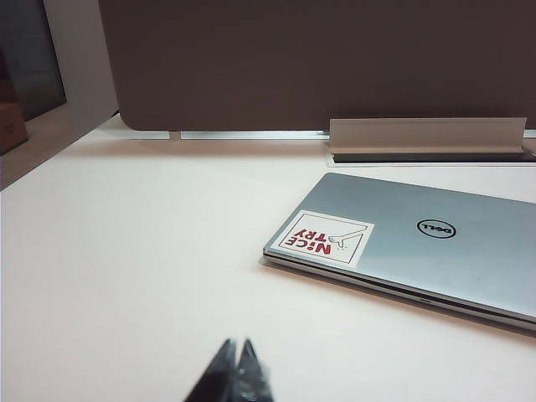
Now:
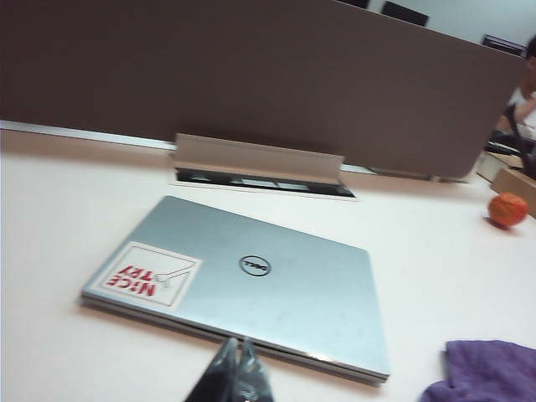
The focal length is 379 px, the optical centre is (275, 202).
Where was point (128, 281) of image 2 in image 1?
[304, 242]
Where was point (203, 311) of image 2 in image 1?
[385, 269]
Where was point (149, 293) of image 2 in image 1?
[326, 252]
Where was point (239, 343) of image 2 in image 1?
[432, 303]
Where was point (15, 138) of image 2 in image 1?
[196, 144]
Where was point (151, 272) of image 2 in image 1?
[324, 234]
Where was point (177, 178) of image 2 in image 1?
[335, 161]
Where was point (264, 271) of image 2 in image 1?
[448, 234]
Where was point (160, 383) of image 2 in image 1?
[349, 336]
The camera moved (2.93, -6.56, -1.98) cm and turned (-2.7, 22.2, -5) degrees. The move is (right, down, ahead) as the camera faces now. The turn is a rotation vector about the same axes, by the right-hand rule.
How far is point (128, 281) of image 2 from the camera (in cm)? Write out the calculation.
Match in image 1: (304, 242)
Lens distortion: small
Without the rotation = (304, 242) rotated by (2.7, -22.2, 5) degrees = (150, 221)
Disparity in y = 221 - 281 = -60 px
Pixels from centre = 221 - 202 = 19 px
Depth = (focal length * move down - pixels from centre * move ahead) / disparity = (379 * (-6.56) - 19 * (-1.98)) / (-60) = (-2486.24 - (-37.62)) / (-60) = -2448.62 / (-60) = 40.8 cm
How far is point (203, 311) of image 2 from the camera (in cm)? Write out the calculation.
Match in image 1: (385, 269)
Lens distortion: small
Without the rotation = (385, 269) rotated by (2.7, -22.2, 5) degrees = (230, 251)
Disparity in y = 251 - 311 = -60 px
Pixels from centre = 251 - 202 = 49 px
Depth = (focal length * move down - pixels from centre * move ahead) / disparity = (379 * (-6.56) - 49 * (-1.98)) / (-60) = (-2486.24 - (-97.02)) / (-60) = -2389.22 / (-60) = 39.8 cm
